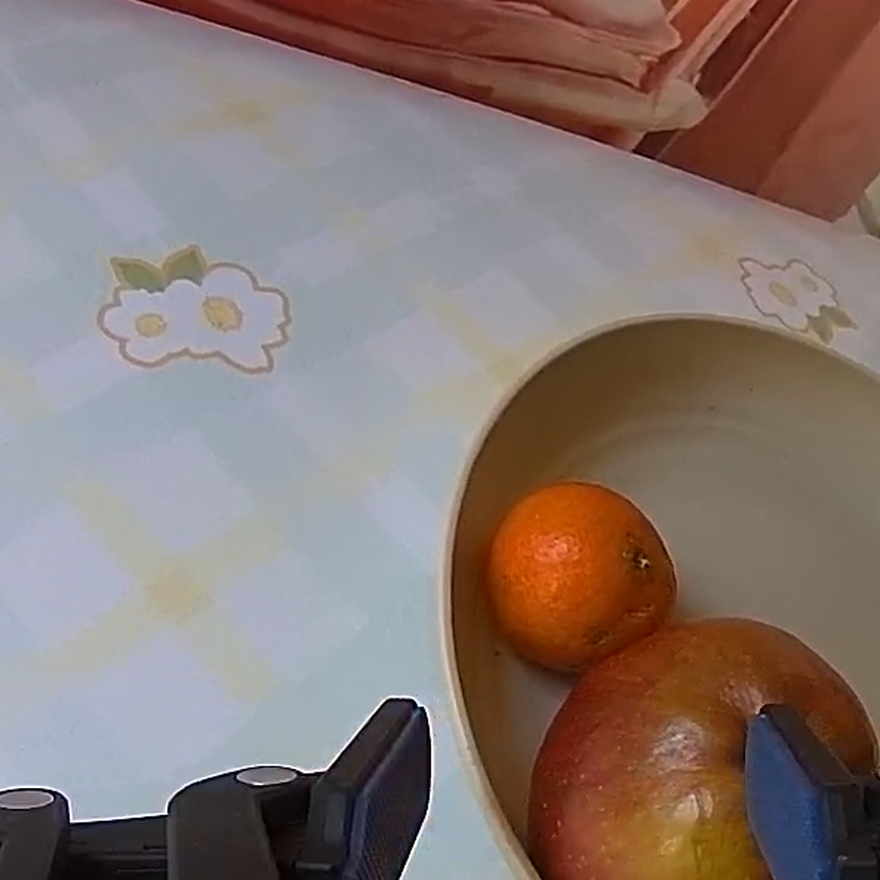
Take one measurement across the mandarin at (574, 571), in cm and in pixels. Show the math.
Actual span ≈ 3.7 cm
Edge pixels: (490, 618), (655, 527)
Span in pixels = √((655 - 490)² + (618 - 527)²) = 188 px
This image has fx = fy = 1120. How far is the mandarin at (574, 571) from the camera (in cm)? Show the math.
Distance = focal length × actual span / span in pixels = 1120 × 3.7 / 188 = 22.0 cm
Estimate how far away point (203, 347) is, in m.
0.240
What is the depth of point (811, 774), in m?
0.117
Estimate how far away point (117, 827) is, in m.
0.094
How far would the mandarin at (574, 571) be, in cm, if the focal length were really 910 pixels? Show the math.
Distance = focal length × actual span / span in pixels = 910 × 3.7 / 188 = 17.9 cm
